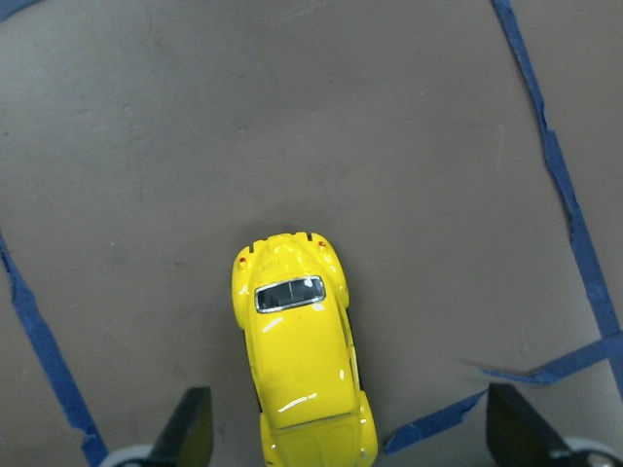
Does the yellow car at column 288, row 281 lie left or right of the jaws?
A) right
B) left
B

Which direction along the image's vertical axis must the gripper shift to point at the yellow car?
A) down
B) up
B

How far away does the yellow car sit from the point where this was shot?
A) 173mm
B) 250mm
C) 361mm
D) 120mm
A

